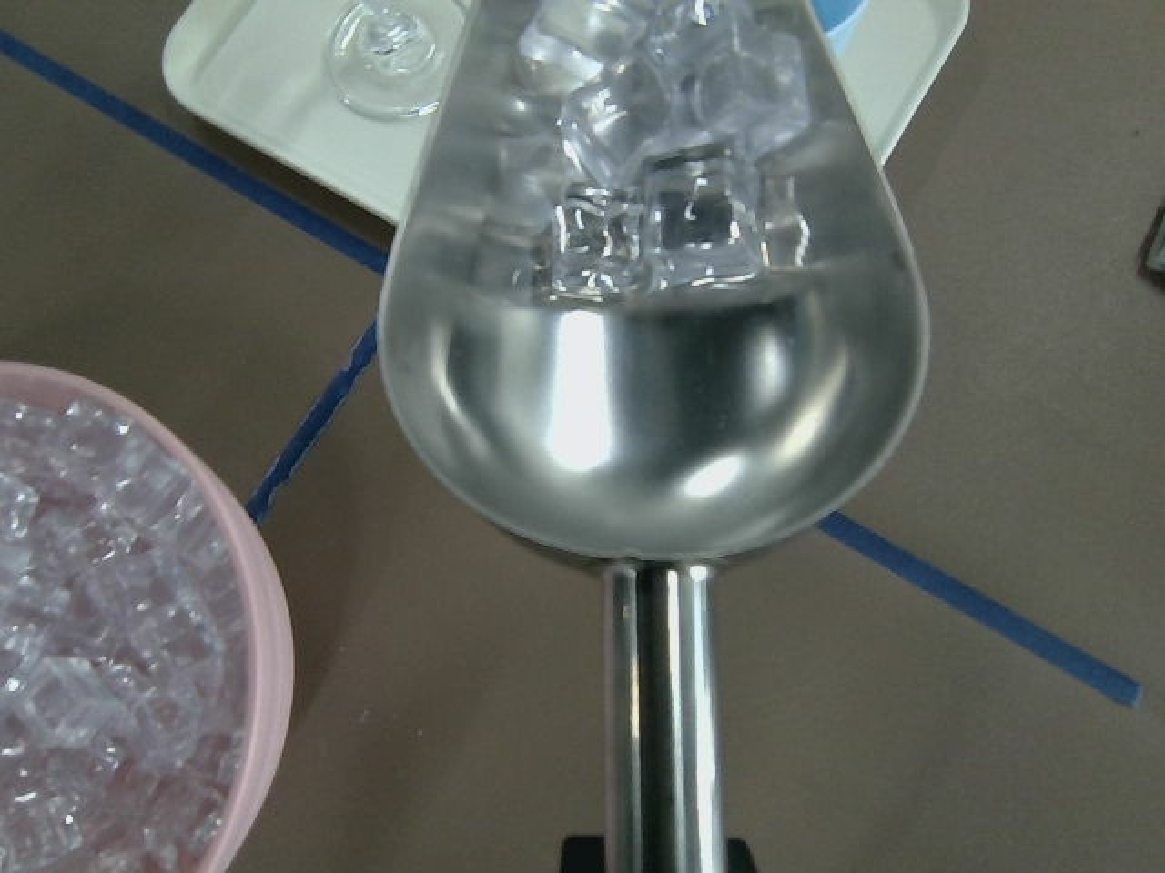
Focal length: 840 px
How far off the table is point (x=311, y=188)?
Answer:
Its height is 0.0 centimeters.
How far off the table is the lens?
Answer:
It's 33.1 centimeters up.
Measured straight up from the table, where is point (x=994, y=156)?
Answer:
Its height is 0.0 centimeters.
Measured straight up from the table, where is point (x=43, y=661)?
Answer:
It's 5.8 centimeters up.
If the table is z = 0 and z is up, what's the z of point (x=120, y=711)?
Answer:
It's 5.3 centimeters up.
